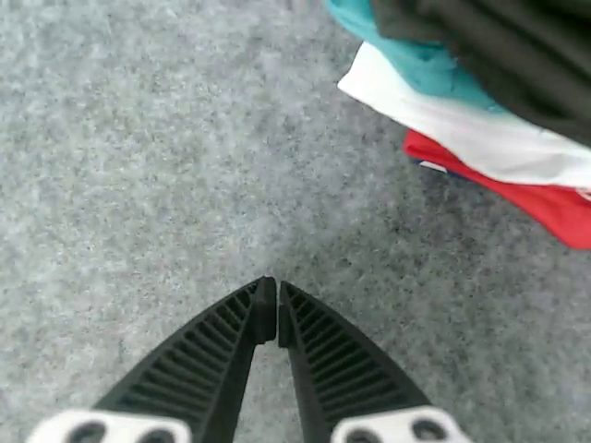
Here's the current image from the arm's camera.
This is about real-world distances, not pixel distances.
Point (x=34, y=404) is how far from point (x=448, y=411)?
approximately 5.4 inches
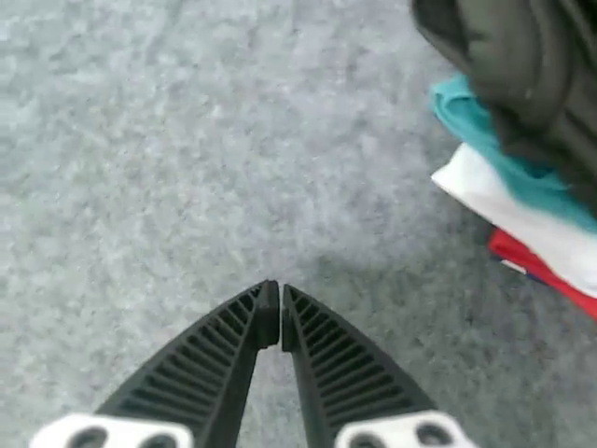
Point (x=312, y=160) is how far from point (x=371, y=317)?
approximately 2.5 inches
